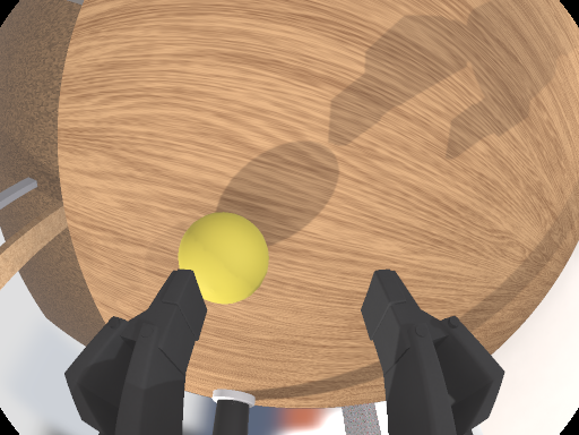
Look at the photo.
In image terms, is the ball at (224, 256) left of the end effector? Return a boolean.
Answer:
true
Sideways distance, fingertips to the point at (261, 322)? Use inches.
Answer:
1.0 inches to the left
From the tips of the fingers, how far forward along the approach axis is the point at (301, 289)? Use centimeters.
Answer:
about 6.8 centimeters
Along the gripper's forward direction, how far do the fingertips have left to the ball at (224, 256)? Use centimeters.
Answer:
about 2.0 centimeters
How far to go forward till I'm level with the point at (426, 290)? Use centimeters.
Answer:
about 6.8 centimeters
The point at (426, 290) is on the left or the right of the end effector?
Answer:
right
